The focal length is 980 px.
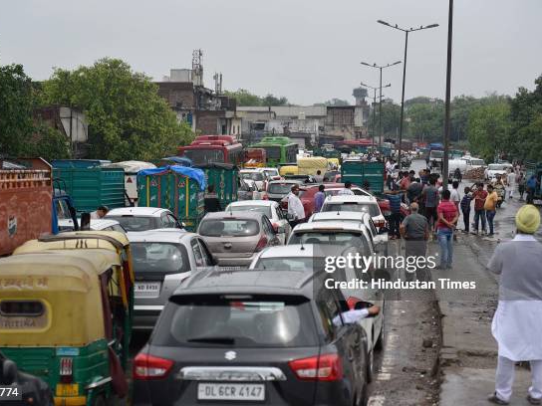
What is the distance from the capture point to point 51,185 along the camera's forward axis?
13.5 metres

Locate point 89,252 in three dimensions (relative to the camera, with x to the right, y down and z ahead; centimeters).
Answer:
(-186, 50, 998)

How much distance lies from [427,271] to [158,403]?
42.8 feet

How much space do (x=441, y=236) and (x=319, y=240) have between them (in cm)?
612

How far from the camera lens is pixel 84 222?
15462mm

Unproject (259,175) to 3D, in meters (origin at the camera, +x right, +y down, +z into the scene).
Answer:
(-0.55, -1.31, 46.68)

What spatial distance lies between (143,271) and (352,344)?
16.7 feet

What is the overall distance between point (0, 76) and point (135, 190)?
538 cm

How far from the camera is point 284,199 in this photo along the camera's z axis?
1216 inches

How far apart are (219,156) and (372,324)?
3582 centimetres

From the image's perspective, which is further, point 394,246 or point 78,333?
point 394,246

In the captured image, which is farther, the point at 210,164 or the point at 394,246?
the point at 210,164

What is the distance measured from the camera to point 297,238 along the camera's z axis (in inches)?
595

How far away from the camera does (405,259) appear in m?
19.4

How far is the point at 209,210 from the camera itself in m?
28.0

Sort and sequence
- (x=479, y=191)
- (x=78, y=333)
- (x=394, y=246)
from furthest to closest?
(x=479, y=191)
(x=394, y=246)
(x=78, y=333)

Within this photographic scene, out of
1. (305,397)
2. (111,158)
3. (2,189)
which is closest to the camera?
(305,397)

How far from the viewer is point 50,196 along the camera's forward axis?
44.6 ft

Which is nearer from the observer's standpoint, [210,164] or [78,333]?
[78,333]

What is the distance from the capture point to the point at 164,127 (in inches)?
2193

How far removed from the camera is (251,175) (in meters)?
46.2

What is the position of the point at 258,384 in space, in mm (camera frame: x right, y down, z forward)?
(-89, 1304, 7023)

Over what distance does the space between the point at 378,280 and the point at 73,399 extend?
5.76m
